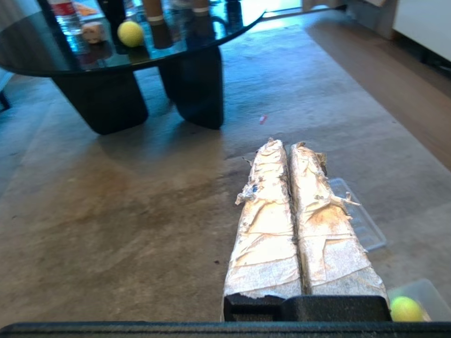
Compute the depth of the ball seen at column 130, row 34 in camera coordinates. Use a full sentence. Answer: The estimated depth of the ball seen at column 130, row 34 from the camera is 826 mm.
the ball seen at column 130, row 34, width
Use a full sentence. Answer: Edge to edge, the ball seen at column 130, row 34 spans 68 mm.
In three-dimensional space, how far apart are the die seen at column 93, row 32 and the ball seen at column 130, row 34? Use a full sentence. Answer: The distance from the die seen at column 93, row 32 to the ball seen at column 130, row 34 is 157 mm.
How far does the die seen at column 93, row 32 lie from the point of view of this shot? Use a full sentence. Answer: From the viewpoint of this photo, the die seen at column 93, row 32 is 891 mm away.
